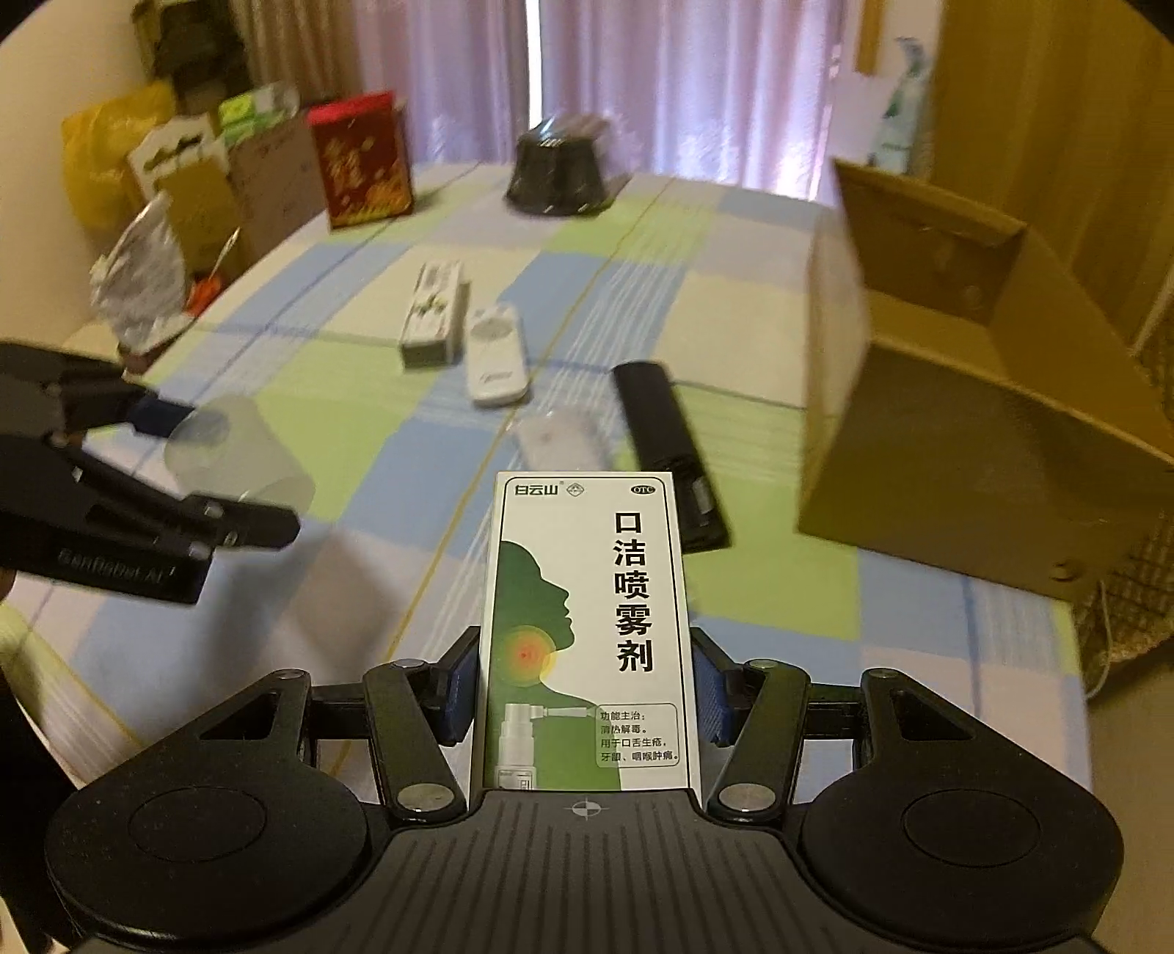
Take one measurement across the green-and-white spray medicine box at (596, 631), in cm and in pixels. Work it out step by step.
True span ≈ 4.9 cm
Endpoints: (481, 631), (688, 631)
Span in the image = 688 − 481 = 207 px
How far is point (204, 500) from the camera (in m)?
0.15
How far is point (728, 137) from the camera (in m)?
1.22
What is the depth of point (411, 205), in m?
0.57
